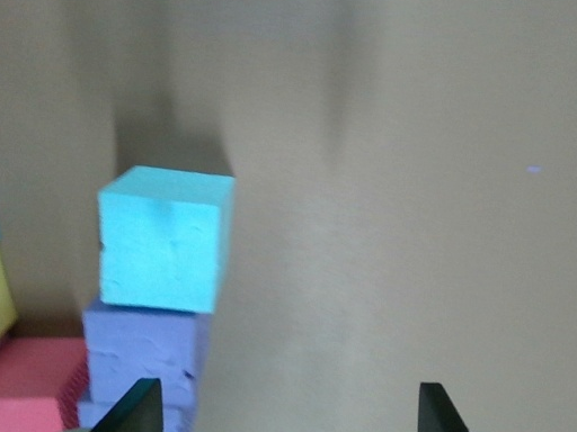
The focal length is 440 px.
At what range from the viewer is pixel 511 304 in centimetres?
30.1

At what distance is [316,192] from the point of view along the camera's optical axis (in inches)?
10.77

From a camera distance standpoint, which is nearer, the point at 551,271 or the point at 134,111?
the point at 134,111

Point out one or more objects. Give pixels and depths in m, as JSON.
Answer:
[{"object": "light blue foam cube", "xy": [166, 239], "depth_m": 0.214}]

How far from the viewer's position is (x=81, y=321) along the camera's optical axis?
0.303 m

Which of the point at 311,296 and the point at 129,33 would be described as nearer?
the point at 129,33

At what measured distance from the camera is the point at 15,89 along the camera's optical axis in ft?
0.831

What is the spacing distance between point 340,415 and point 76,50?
0.304 m

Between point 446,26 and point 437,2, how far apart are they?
1.3 cm

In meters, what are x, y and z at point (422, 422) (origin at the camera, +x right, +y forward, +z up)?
(0.045, 0.140, -0.070)

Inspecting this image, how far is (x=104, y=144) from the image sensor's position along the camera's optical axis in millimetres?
263

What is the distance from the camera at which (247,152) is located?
10.44 inches

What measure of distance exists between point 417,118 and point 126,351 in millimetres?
210

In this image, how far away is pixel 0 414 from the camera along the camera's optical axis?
25.4 centimetres

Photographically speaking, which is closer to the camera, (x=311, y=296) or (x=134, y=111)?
(x=134, y=111)

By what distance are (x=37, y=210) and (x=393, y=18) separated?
23.8 centimetres

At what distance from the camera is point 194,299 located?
0.731 feet

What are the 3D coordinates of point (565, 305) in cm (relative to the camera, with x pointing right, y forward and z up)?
(20.3, 30.2, -6.6)
